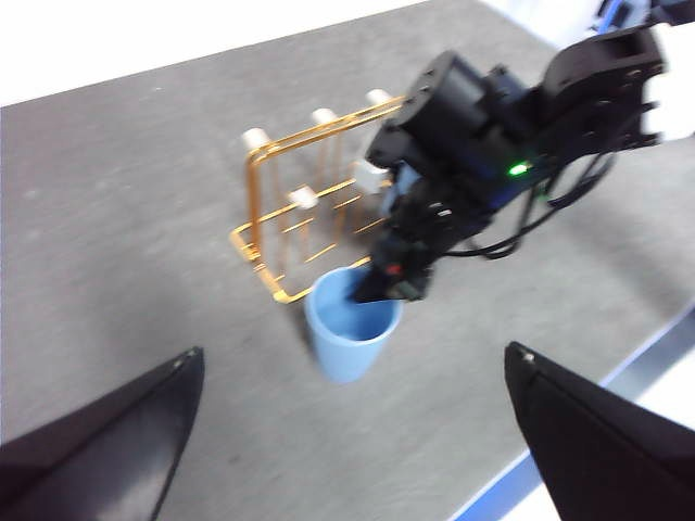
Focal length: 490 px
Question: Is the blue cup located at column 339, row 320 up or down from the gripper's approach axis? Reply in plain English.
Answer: Move down.

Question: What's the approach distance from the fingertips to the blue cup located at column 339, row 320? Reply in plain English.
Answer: Still 33.6 centimeters.

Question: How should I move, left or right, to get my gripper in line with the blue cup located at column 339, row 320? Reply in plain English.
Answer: Left, judging by the image.

